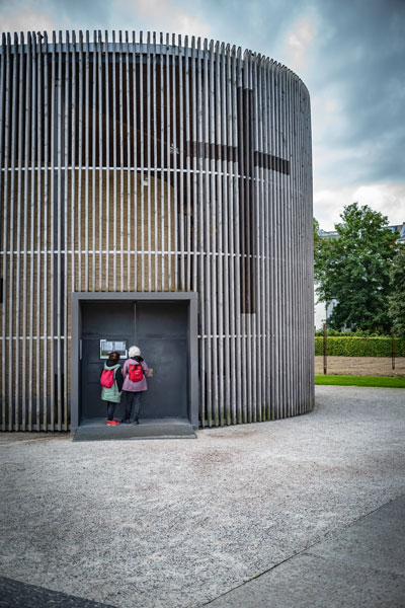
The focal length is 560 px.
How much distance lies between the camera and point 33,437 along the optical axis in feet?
35.3

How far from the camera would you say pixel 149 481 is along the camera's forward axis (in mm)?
7344

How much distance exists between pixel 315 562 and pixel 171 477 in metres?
3.24

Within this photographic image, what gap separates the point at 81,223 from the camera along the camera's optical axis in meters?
11.6

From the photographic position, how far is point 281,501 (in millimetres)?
6438

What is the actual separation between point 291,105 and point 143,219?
16.3 feet

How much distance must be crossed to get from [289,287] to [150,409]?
14.1 feet

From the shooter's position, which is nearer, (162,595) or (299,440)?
(162,595)

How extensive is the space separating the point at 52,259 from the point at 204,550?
25.8 feet

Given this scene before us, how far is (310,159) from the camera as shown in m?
14.9

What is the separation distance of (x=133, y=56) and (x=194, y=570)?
10.4 metres

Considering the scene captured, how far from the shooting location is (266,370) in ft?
41.1

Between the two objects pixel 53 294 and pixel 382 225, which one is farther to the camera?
pixel 382 225

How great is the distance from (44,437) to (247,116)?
808cm

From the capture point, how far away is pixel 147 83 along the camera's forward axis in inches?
468

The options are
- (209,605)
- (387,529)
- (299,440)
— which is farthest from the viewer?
(299,440)

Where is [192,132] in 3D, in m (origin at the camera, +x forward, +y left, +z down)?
(12.11, 0.21, -3.68)

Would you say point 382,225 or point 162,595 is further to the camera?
point 382,225

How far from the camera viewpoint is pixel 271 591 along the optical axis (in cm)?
412

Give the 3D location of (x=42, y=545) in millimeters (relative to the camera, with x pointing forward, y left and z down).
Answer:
(5102, 1449, 2181)

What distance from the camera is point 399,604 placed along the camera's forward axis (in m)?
3.88

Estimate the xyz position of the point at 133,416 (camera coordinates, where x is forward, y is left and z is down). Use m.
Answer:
(12.00, 1.47, 2.40)

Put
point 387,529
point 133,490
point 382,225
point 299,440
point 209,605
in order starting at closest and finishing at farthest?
point 209,605 < point 387,529 < point 133,490 < point 299,440 < point 382,225
